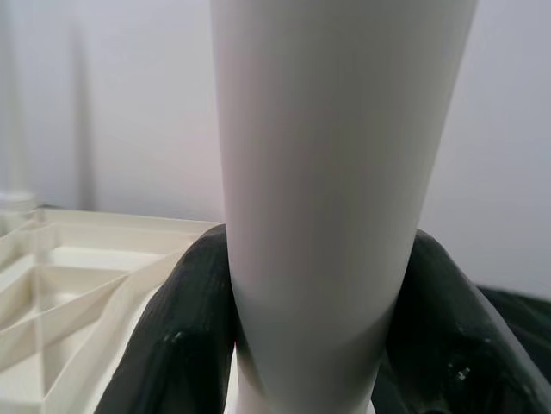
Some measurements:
Is distance camera to pixel x=279, y=203 smaller than 30 millimetres? Answer yes or no.
Answer: No.
Is pixel x=536, y=165 in excess of 200 millimetres from the lens? Answer yes or no.
Answer: Yes.
Say which is more distant from the camera: pixel x=160, y=306 or pixel x=27, y=261.
Answer: pixel x=27, y=261
